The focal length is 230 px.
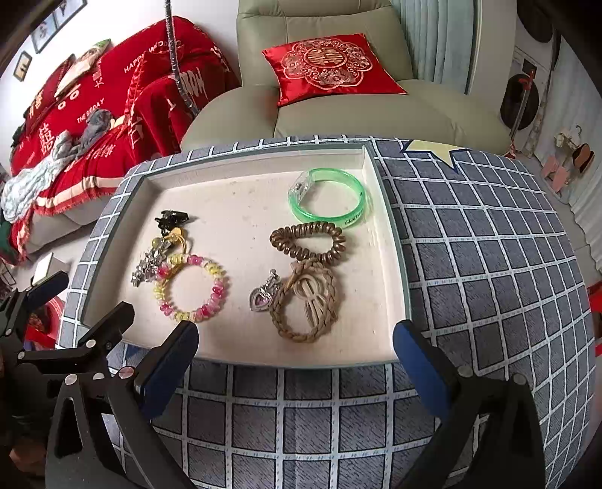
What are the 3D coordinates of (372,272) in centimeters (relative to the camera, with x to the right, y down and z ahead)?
(6.3, 1.2, 18.1)

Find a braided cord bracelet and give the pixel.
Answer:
(307, 301)

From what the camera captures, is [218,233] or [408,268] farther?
[218,233]

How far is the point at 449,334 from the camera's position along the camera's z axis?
147 millimetres

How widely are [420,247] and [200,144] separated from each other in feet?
1.653

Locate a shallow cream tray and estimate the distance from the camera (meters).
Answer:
(391, 240), 0.166 meters

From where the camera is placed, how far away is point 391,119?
1.513 ft

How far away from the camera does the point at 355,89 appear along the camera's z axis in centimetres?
54.8

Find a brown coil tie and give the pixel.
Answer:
(308, 242)

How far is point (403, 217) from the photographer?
20.8cm

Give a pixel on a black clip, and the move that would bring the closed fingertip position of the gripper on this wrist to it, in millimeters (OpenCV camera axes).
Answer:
(171,219), offset (-132, -77, 90)

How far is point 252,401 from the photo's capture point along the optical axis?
14.2 cm

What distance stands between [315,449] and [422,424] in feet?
0.260

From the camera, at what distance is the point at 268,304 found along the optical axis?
17.3 cm

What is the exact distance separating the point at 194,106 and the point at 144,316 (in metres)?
0.715

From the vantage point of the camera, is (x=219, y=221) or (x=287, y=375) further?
(x=219, y=221)

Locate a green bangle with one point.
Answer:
(327, 197)

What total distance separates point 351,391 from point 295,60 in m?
0.864

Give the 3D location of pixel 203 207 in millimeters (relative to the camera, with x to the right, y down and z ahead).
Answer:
(-102, -56, 242)

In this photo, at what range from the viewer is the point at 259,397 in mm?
144

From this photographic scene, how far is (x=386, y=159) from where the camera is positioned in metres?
0.256

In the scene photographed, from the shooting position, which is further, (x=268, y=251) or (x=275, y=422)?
(x=268, y=251)

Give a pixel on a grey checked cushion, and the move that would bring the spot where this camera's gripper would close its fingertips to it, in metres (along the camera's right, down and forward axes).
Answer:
(489, 263), offset (0.191, -0.030, 0.040)
